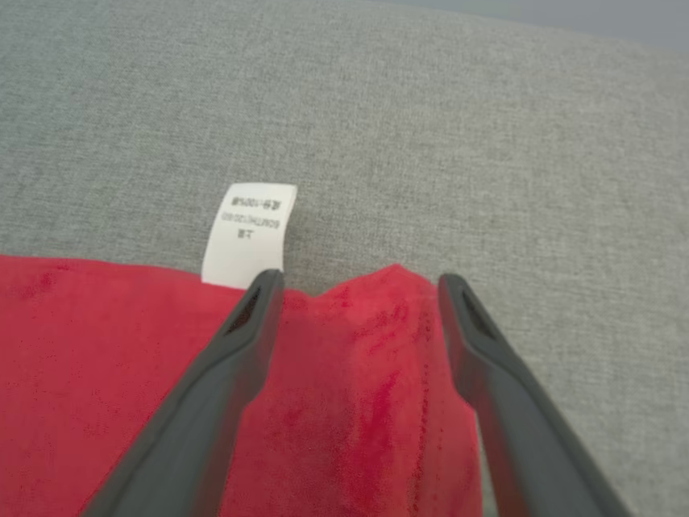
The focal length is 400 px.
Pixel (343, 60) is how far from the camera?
174 mm
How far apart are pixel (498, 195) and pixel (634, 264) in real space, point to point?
55 mm
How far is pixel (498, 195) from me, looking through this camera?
147 mm
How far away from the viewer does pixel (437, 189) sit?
148 mm
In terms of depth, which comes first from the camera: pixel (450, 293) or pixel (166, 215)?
pixel (450, 293)
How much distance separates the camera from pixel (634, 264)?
137 mm
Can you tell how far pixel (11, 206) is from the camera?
144 mm
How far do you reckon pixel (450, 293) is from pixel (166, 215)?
103 mm
